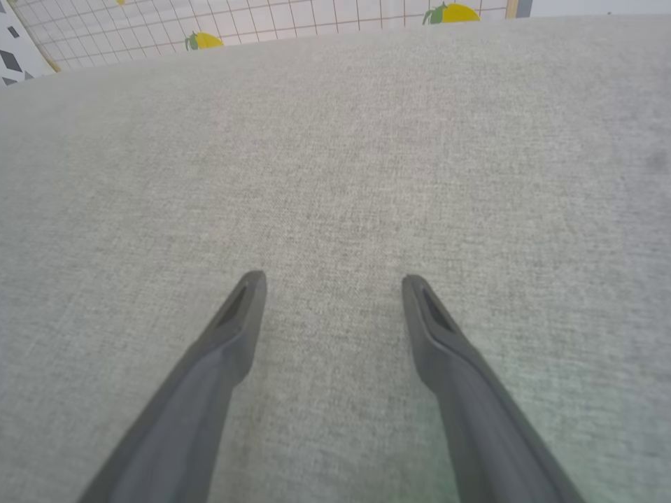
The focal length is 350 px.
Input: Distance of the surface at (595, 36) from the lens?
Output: 21.5 cm
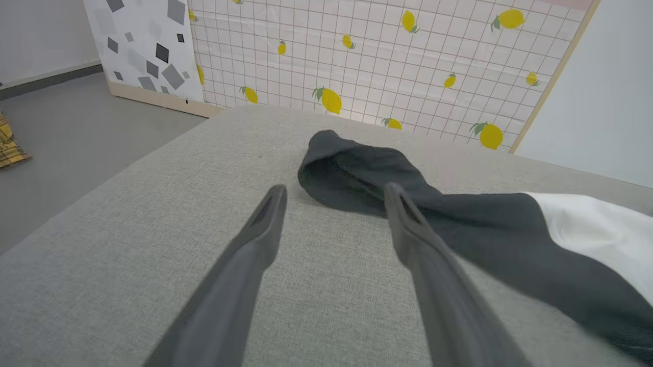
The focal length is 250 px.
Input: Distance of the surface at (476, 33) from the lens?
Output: 71.7 cm
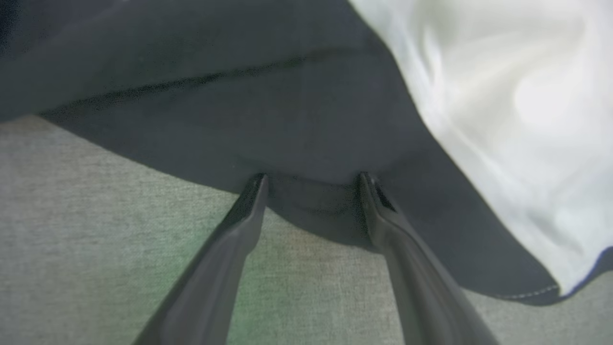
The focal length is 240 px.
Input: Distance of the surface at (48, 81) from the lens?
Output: 8.5 cm
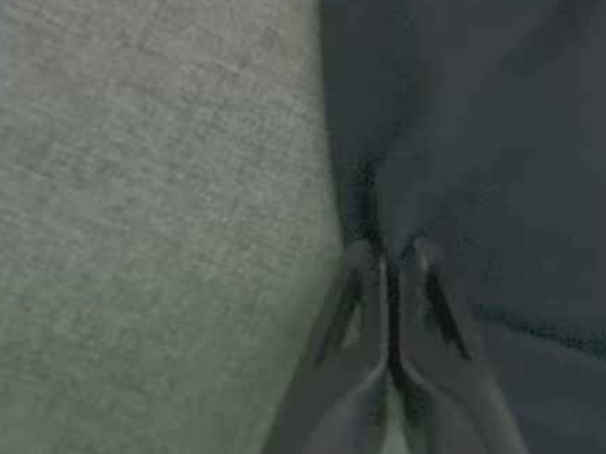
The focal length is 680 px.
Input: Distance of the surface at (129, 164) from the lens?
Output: 11.1 cm
